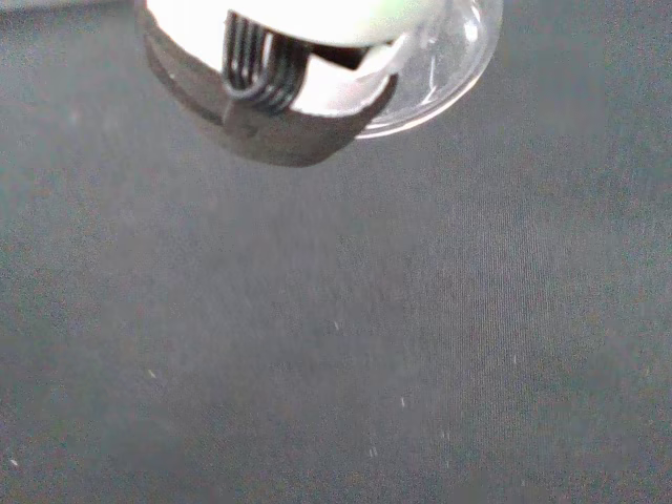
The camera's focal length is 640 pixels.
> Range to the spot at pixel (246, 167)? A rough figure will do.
28 cm
